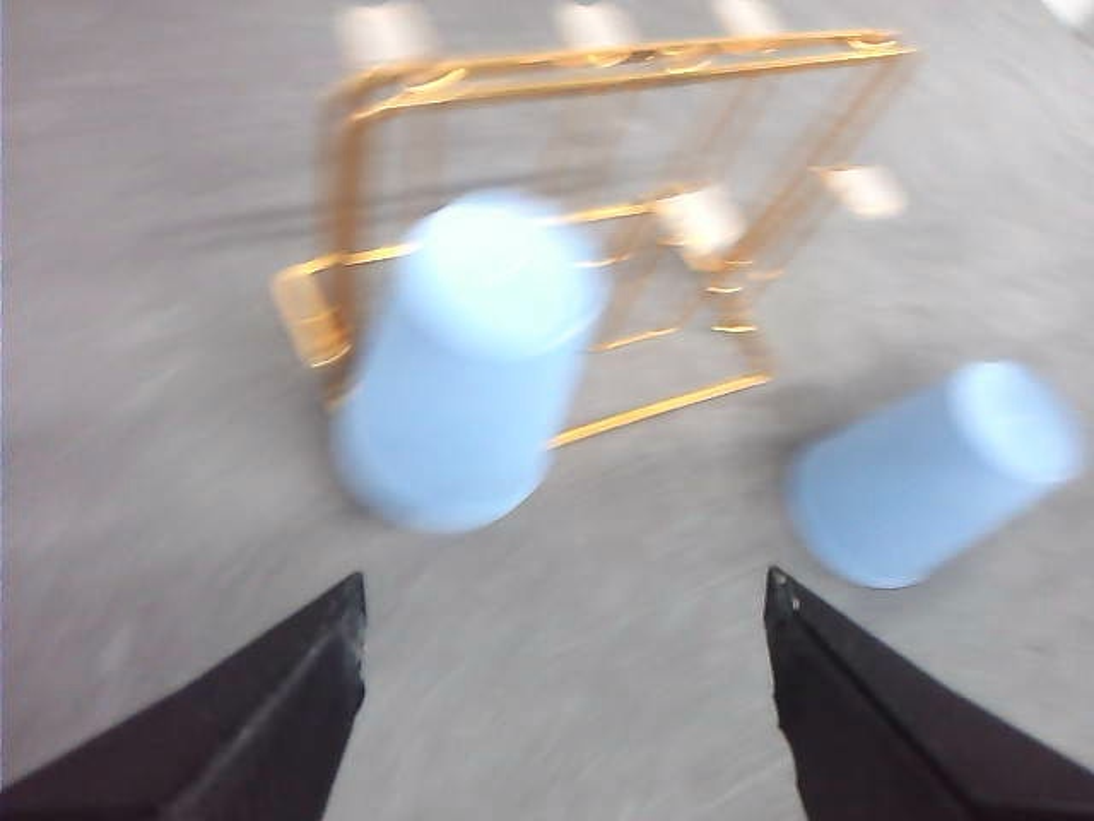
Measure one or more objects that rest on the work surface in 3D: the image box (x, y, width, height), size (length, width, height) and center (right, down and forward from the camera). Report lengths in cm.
- blue cup: [332, 192, 275, 340], [7.0, 6.6, 15.2], [-3.3, 0.2, 28.5] cm
- blue cup: [788, 363, 296, 225], [6.7, 6.6, 11.0], [17.3, 3.5, 35.7] cm

